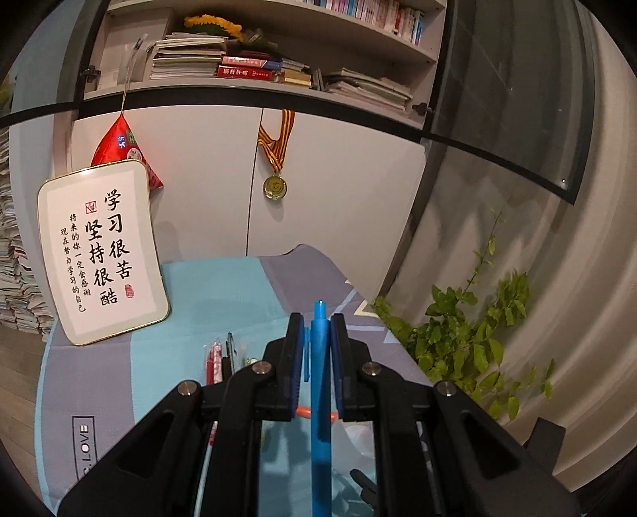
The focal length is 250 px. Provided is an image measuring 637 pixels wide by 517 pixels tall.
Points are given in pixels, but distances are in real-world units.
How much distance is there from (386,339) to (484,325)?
360 millimetres

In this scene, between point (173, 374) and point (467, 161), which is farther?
point (467, 161)

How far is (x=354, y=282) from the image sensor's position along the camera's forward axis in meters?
0.905

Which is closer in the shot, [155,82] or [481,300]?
[155,82]

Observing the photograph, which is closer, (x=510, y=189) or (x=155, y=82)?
(x=155, y=82)

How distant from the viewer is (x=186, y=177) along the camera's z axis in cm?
50.2

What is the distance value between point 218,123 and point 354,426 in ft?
2.041

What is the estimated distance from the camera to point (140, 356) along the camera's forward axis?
244mm

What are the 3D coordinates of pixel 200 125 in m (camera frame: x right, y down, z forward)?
(-0.273, -0.306, 0.446)

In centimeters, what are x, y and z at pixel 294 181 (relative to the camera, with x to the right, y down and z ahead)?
(-6.7, -20.3, 61.4)

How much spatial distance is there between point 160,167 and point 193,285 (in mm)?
313

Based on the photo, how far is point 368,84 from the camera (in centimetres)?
62.1

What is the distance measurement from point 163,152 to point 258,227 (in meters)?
0.327

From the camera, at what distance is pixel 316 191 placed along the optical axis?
0.650m

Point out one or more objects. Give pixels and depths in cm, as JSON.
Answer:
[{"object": "blue pen", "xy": [321, 390], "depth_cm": 11.2}]

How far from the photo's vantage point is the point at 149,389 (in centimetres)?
21.3

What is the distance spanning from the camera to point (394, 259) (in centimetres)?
93.3

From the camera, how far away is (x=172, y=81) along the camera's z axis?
372 millimetres
